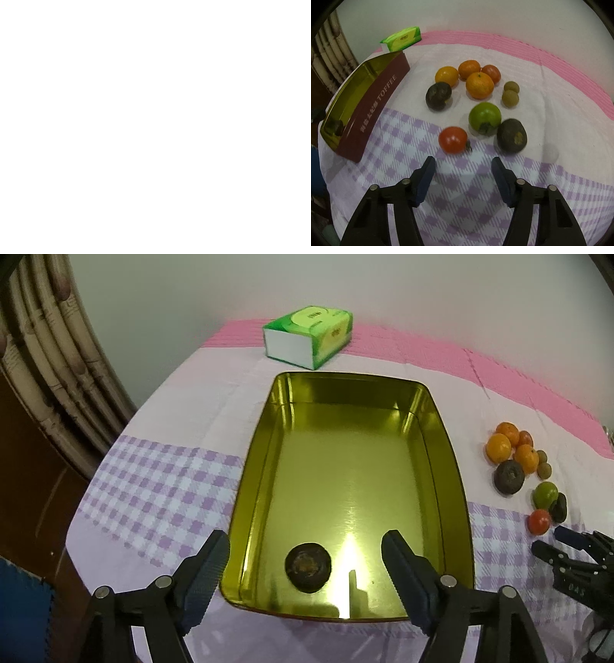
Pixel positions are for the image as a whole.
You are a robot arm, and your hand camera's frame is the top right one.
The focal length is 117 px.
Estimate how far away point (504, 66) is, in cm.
21.0
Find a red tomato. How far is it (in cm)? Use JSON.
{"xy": [453, 139], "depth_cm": 11.6}
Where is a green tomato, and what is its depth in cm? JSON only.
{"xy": [484, 117], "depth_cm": 12.0}
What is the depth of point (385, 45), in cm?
24.5
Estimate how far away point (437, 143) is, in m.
0.140
